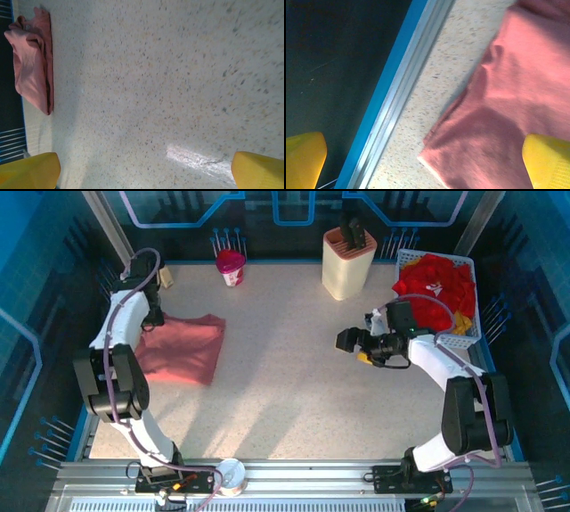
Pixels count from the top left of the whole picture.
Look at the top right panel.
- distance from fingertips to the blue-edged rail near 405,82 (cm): 18
